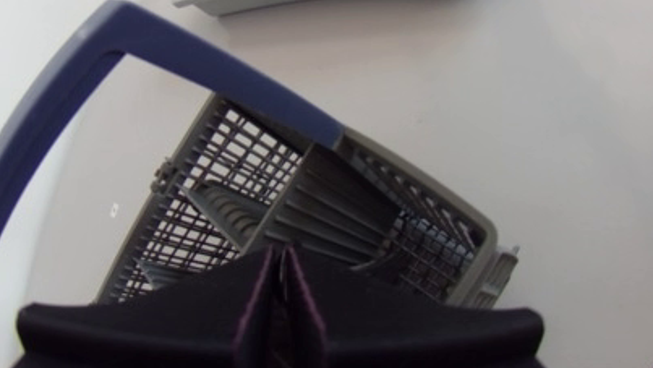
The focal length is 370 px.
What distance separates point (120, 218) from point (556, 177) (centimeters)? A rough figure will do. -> 44 cm
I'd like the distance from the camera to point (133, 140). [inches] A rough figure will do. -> 17 in
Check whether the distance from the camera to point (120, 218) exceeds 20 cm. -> yes
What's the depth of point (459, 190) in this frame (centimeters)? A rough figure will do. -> 22 cm
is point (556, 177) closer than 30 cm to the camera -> yes
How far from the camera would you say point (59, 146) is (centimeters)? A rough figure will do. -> 55 cm
